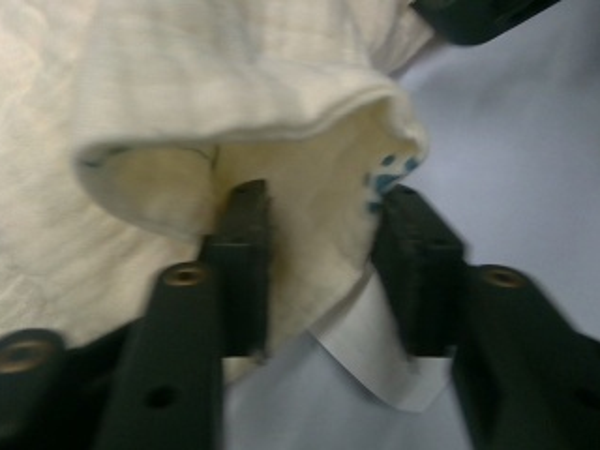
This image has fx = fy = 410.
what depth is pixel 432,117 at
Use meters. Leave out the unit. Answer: 0.132
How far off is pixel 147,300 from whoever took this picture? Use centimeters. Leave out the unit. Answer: 6.9
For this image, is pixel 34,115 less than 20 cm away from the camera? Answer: yes
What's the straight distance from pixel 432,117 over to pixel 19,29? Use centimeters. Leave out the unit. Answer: 12.9
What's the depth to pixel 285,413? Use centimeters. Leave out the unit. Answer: 11.5
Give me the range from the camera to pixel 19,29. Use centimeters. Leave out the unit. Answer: 12.0
